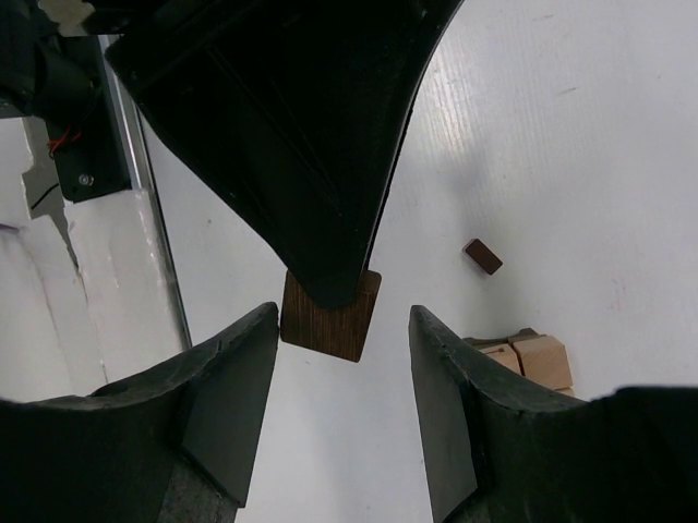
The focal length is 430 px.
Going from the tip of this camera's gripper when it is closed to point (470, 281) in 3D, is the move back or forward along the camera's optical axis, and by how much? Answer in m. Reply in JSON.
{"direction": "forward", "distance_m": 0.223}

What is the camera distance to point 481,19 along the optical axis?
1.182ft

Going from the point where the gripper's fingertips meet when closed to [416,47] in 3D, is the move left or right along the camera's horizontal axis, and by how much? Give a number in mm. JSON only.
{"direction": "right", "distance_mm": 17}

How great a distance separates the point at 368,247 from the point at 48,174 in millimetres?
458

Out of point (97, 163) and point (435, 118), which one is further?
point (97, 163)

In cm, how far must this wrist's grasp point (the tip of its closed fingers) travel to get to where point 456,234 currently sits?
24.5

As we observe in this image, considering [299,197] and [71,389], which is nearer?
[299,197]

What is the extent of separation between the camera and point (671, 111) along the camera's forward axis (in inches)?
13.45

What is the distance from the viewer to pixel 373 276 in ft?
0.471

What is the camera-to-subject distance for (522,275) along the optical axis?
1.199 ft

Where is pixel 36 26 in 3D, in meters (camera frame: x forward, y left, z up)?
(0.403, 0.305, 0.221)

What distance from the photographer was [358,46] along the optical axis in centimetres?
9.0

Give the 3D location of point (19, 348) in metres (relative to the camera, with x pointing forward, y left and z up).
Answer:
(0.448, 0.358, -0.094)

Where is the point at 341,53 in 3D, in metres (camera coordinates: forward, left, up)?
(0.091, 0.003, 0.044)

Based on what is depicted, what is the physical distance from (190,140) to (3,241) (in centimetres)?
48.2

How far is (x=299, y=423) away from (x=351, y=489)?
0.258 ft

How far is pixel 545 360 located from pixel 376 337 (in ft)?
0.478

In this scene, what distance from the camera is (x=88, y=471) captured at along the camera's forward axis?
0.169ft

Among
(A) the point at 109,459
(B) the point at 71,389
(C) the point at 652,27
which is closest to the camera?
(A) the point at 109,459

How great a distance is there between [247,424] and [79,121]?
419 millimetres

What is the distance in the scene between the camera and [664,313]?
350 mm

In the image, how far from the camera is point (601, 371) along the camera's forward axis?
35.9 cm

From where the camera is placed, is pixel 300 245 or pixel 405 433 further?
pixel 405 433

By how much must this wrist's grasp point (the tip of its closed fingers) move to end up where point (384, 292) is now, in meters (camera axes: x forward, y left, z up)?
(0.236, -0.029, -0.011)

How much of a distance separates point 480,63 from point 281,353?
12.29 inches

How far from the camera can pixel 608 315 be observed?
1.170 feet

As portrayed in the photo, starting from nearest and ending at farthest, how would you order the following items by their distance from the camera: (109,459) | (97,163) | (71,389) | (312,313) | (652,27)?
1. (109,459)
2. (312,313)
3. (652,27)
4. (97,163)
5. (71,389)
